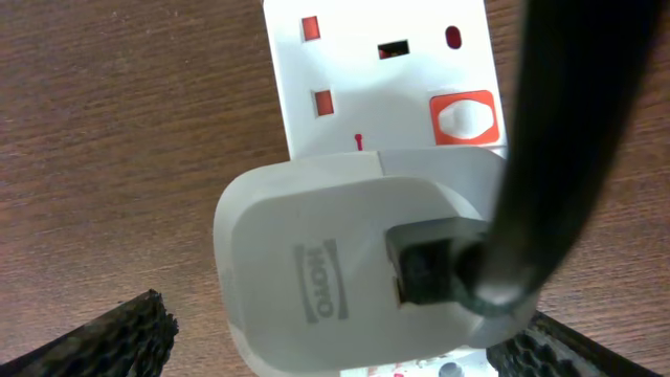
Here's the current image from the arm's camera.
* **3D dist the rounded orange-red rocker switch located at [462, 118] to the white rounded-square adapter located at [313, 230]:** 6.3 centimetres.
* **nearer to lens (the white rounded-square adapter located at [313, 230] / the rounded orange-red rocker switch located at [462, 118]):** The white rounded-square adapter.
* **distance from the spot at pixel [48, 285] to the spot at pixel [211, 79]:** 11.5 centimetres.
* **measured depth of the spot at pixel [156, 192]:** 14.2 centimetres.
* **measured distance the spot at pixel [156, 192] to the spot at pixel [20, 138]:** 6.7 centimetres.
